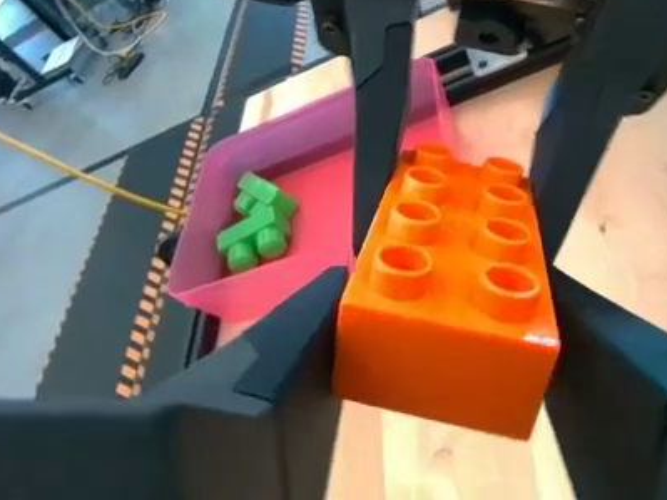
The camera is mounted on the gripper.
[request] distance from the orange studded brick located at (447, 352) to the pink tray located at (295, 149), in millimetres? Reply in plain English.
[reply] It comes to 491 millimeters.
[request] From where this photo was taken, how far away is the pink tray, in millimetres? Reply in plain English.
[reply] Roughly 552 millimeters.
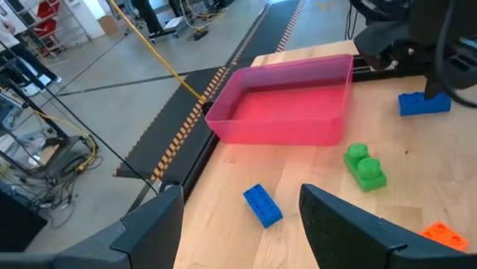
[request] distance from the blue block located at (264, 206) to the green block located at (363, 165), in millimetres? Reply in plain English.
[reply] It comes to 146 millimeters.
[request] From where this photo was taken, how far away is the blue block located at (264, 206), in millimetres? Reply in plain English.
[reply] Roughly 391 millimeters.
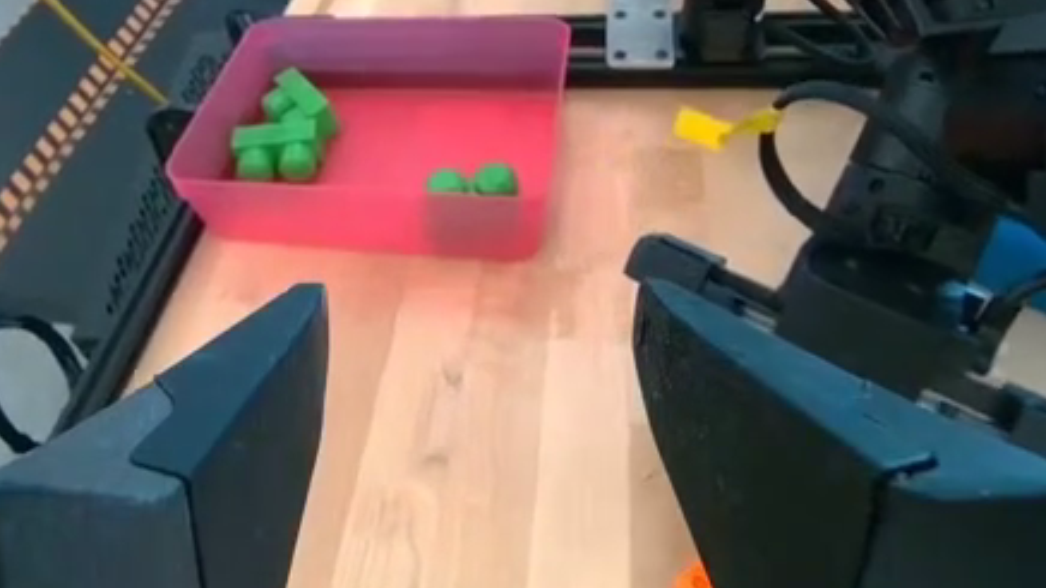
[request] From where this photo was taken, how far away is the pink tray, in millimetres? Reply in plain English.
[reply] Roughly 621 millimeters.
